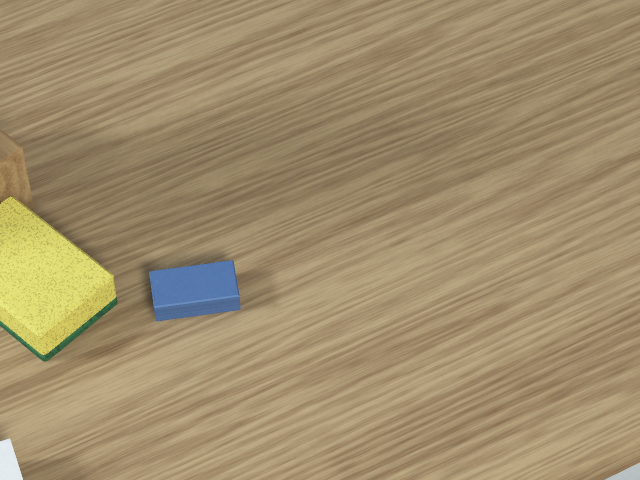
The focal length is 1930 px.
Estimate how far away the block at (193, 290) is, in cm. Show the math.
Physical span ≈ 5.1 cm
Edge pixels: (152, 296), (237, 284)
Span in pixels = √((237 - 152)² + (296 - 284)²) = 86 px
Distance = focal length × physical span / span in pixels = 1930 × 5.1 / 86 = 114.5 cm
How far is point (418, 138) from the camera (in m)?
1.24
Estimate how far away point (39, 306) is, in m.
1.12
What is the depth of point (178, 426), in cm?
110.7
